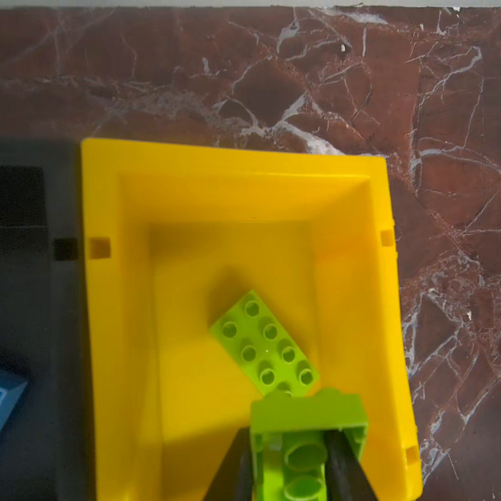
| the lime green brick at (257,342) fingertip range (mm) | 75 |
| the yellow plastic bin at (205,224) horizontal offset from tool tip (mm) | left by 50 |
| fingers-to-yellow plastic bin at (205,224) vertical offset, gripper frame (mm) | up by 29 |
